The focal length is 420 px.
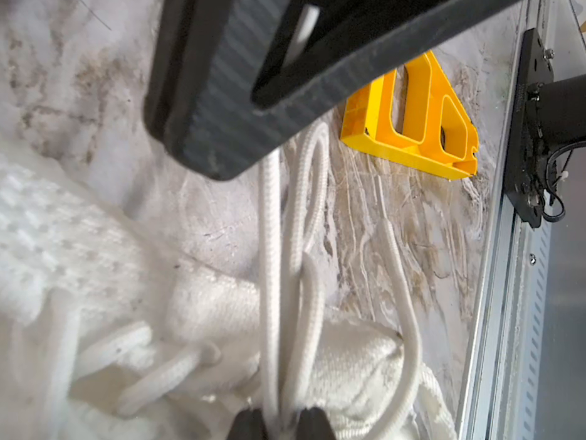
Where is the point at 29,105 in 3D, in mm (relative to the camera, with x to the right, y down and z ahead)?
(-76, -31, 117)

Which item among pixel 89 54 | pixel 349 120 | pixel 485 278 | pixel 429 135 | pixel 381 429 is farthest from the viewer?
pixel 485 278

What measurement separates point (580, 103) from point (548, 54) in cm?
10.8

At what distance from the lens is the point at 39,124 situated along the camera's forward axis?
11.9cm

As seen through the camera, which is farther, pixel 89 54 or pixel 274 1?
pixel 89 54

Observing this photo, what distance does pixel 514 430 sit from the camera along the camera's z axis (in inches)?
13.56

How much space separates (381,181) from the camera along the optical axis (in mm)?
241

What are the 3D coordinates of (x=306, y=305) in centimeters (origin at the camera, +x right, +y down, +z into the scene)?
(0.3, 1.7, 9.0)

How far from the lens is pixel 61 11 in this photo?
12.4cm

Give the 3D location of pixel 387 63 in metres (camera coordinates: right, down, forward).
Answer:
(0.017, -0.026, 0.075)

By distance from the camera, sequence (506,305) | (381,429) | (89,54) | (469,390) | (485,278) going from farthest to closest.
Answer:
(506,305), (485,278), (469,390), (89,54), (381,429)

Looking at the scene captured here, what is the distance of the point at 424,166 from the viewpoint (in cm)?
26.3

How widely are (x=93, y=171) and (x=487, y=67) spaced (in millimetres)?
351

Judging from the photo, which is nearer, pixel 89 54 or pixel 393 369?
pixel 393 369

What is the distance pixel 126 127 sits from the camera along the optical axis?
0.449ft

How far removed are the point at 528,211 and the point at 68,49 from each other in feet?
1.274

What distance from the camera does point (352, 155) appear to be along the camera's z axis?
8.73 inches

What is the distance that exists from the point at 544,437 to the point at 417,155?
30.3 cm

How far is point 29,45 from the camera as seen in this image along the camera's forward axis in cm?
11.8

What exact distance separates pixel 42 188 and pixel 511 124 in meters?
0.410

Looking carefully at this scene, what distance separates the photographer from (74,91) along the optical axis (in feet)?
0.413

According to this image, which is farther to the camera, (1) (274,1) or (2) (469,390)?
(2) (469,390)

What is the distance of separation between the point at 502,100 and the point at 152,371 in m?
0.394
